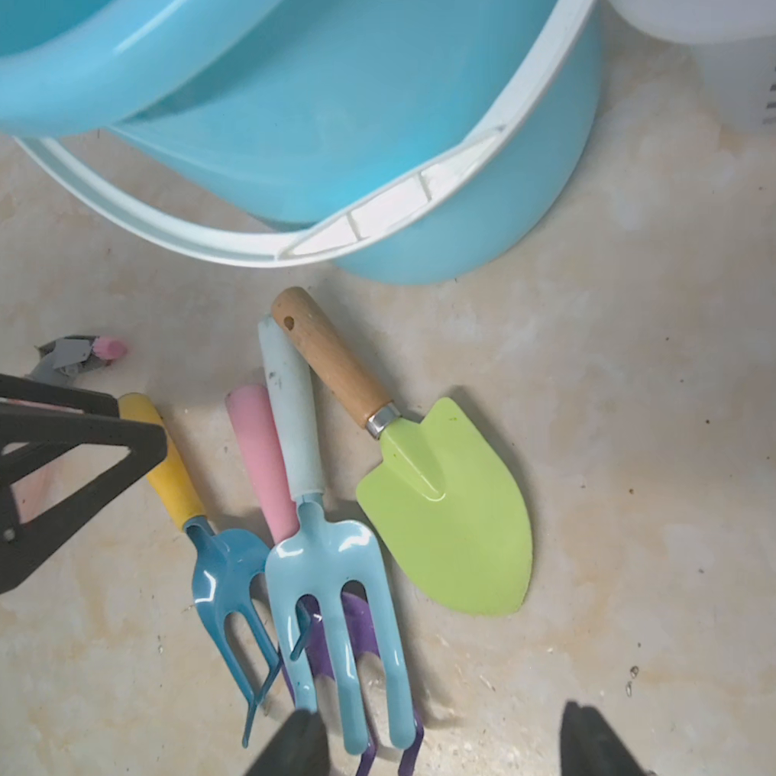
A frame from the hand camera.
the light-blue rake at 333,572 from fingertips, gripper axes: 5.8 cm left; 9.1 cm down; 13.8 cm forward
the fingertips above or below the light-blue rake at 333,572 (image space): below
